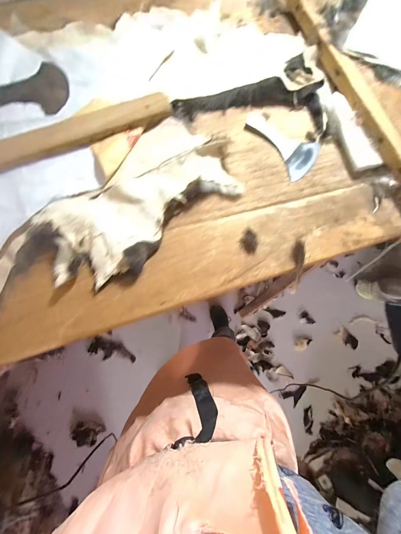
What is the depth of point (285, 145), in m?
0.412
